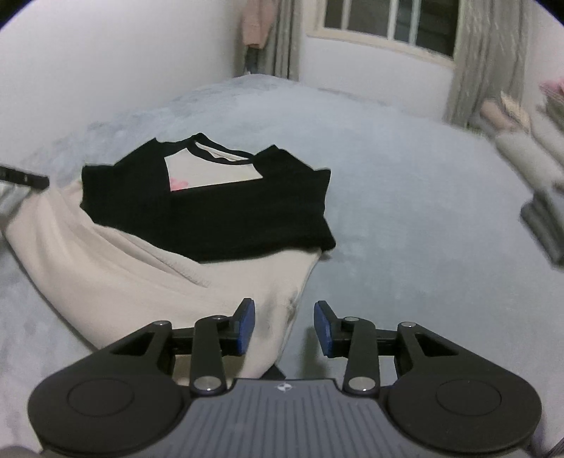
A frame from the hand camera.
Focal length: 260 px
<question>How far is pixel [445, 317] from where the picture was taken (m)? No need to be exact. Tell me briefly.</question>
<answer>Pixel [445, 317] lies at roughly 0.20 metres from the camera.</answer>
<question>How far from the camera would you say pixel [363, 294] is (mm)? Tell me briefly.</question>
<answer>Pixel [363, 294] sits 216 millimetres from the camera.</answer>
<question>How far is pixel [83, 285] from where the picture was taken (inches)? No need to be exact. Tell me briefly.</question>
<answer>The distance from the camera to pixel [83, 285] is 6 inches.</answer>
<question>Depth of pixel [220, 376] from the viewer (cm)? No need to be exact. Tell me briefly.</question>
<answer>The range from the camera to pixel [220, 376] is 6 centimetres.</answer>
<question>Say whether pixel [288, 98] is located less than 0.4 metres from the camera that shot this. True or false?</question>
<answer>False.</answer>
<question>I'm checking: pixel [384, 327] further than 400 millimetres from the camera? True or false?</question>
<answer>False.</answer>
